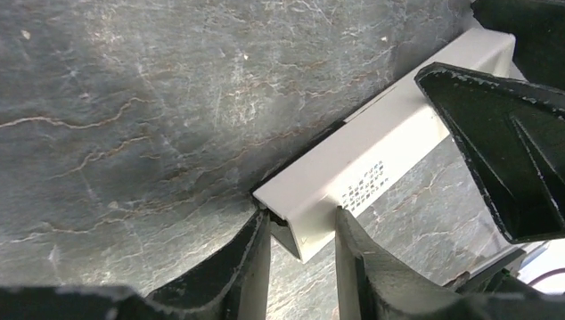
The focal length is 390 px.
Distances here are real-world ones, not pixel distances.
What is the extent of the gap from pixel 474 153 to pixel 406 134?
29 mm

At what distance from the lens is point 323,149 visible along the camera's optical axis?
0.154m

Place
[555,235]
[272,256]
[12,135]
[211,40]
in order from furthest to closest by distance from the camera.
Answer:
[272,256] > [555,235] > [211,40] > [12,135]

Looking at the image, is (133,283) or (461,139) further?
(461,139)

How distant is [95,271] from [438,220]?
23.8cm

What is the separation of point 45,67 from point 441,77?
13.0cm

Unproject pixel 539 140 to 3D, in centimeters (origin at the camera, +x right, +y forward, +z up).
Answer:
(9.5, 13.6, 0.7)

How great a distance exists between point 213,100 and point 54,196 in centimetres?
5.2

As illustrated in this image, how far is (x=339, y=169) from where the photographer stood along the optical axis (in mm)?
142

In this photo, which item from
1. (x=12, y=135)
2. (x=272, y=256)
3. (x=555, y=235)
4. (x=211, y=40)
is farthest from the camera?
(x=272, y=256)

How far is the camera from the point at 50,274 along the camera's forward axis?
113mm

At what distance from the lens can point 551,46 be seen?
185mm

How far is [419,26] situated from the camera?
0.577 feet

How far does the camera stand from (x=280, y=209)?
0.440 feet

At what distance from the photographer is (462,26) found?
7.86 inches

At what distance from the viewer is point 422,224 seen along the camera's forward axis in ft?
0.872

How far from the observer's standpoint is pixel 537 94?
0.427ft

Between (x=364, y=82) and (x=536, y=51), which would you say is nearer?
(x=364, y=82)

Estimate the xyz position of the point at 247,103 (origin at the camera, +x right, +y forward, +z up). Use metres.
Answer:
(-0.012, 0.133, 0.019)

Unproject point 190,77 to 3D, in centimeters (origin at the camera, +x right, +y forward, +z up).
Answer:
(-2.7, 11.7, 2.5)

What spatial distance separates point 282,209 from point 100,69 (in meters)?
0.070

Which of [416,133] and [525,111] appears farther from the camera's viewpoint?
[416,133]

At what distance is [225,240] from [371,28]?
10.4cm
